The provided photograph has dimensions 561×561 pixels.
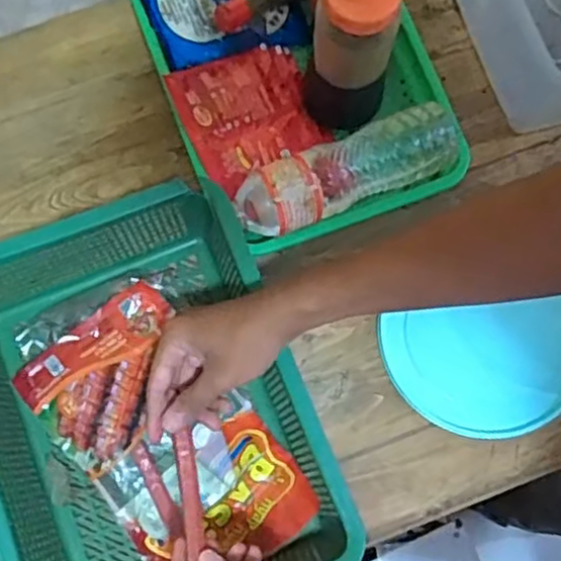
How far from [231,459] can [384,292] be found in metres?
0.23

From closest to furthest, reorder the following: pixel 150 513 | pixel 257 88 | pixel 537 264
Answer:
pixel 537 264 → pixel 150 513 → pixel 257 88

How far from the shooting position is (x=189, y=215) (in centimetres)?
66.1

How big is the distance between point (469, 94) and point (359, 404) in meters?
0.33

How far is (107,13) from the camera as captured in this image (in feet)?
2.46

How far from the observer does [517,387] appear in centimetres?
66.7

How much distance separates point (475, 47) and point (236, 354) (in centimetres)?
42.6

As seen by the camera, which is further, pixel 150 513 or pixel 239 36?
pixel 239 36

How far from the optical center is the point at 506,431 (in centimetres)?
65.4

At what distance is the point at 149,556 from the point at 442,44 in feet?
1.84

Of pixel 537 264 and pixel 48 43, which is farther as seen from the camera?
pixel 48 43

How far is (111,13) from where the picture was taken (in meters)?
0.75

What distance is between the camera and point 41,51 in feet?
2.43

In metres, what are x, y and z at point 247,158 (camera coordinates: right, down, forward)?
(-0.031, -0.114, 0.675)

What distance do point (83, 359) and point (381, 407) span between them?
0.27 metres

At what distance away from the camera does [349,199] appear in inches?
26.04

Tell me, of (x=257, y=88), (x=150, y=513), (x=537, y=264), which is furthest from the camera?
(x=257, y=88)

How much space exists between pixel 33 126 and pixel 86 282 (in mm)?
176

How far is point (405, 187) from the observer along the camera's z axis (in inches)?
26.61

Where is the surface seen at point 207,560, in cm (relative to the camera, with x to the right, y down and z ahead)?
(-5.2, 20.2, 51.6)

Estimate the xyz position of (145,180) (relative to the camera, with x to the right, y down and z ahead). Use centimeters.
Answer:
(-13.4, -9.9, 71.3)

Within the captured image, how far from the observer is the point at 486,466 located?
647mm

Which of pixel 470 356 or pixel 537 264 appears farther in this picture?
pixel 470 356
